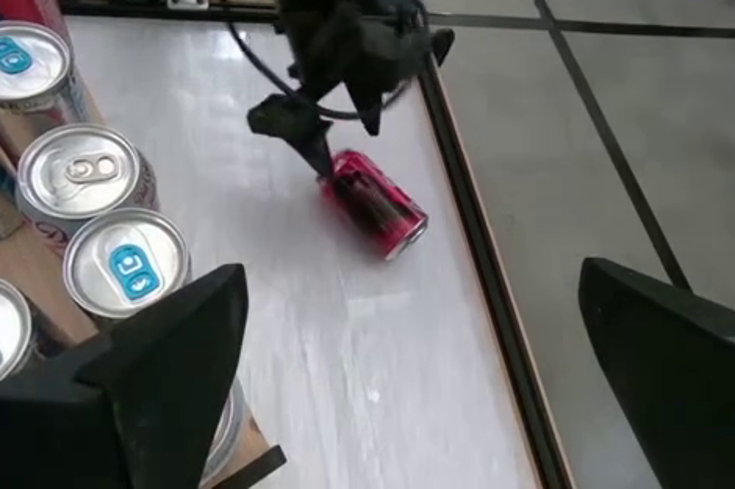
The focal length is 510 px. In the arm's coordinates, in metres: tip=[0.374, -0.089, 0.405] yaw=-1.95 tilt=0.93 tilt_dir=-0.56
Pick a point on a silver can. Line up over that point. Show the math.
Silver can: pixel (85, 171)
Where the gripper would land: (263, 460)
Offset right in the image ≈ -0.118 m
Offset up in the image ≈ 0.102 m
Image right, in the arm's axes = (cos(yaw), sin(yaw)) = (cos(-1.95), sin(-1.95)) = (-0.370, -0.929)
Image up, in the arm's axes = (-sin(yaw), cos(yaw)) = (0.929, -0.370)
Move = offset right * image right + offset up * image up = -0.118 * (-0.370, -0.929) + 0.102 * (0.929, -0.370) = (0.138, 0.072) m
Target = tip + move = (0.374, -0.089) + (0.138, 0.072) = (0.512, -0.017) m
Distance to move = sqrt(0.138^2 + 0.072^2) = 0.156 m
Lined up to begin with (within 0.02 m)? 0.156 >= 0.02, so no
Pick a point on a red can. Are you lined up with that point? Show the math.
Red can: pixel (366, 197)
Where the gripper would land: (263, 460)
Offset right in the image ≈ 0.076 m
Offset up in the image ≈ 0.237 m
Image right, in the arm's axes = (cos(yaw), sin(yaw)) = (cos(-1.95), sin(-1.95)) = (-0.370, -0.929)
Image up, in the arm's axes = (-sin(yaw), cos(yaw)) = (0.929, -0.370)
Move = offset right * image right + offset up * image up = 0.076 * (-0.370, -0.929) + 0.237 * (0.929, -0.370) = (0.192, -0.158) m
Target = tip + move = (0.374, -0.089) + (0.192, -0.158) = (0.566, -0.247) m
Distance to move = sqrt(0.192^2 + (-0.158)^2) = 0.249 m
Lined up (within 0.02 m)? 0.249 >= 0.02, so no
